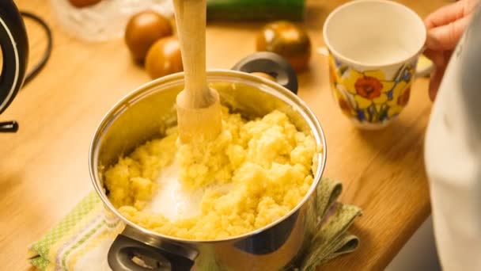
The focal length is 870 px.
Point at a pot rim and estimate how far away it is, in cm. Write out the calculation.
Pixel: (210, 74)
Edge pixels: (89, 164), (323, 135)
Apparent size = √((323 - 89)² + (164 - 135)²) = 236 px
Real size ≈ 19.6 cm
Distance = focal length · real size / apparent size = 870 · 19.6 / 236 = 72.3 cm
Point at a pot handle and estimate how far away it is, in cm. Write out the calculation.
Pixel: (270, 68)
Edge pixels: (242, 59), (297, 78)
Apparent size = √((297 - 242)² + (78 - 59)²) = 58 px
Real size ≈ 5.3 cm
Distance = focal length · real size / apparent size = 870 · 5.3 / 58 = 79.5 cm
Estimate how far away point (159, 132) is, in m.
0.796
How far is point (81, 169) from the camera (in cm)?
82.4
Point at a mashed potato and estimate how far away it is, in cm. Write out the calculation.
Pixel: (215, 166)
Edge pixels: (109, 196), (321, 150)
Apparent size = √((321 - 109)² + (196 - 150)²) = 217 px
Real size ≈ 18.4 cm
Distance = focal length · real size / apparent size = 870 · 18.4 / 217 = 73.8 cm
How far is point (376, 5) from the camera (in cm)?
83.9
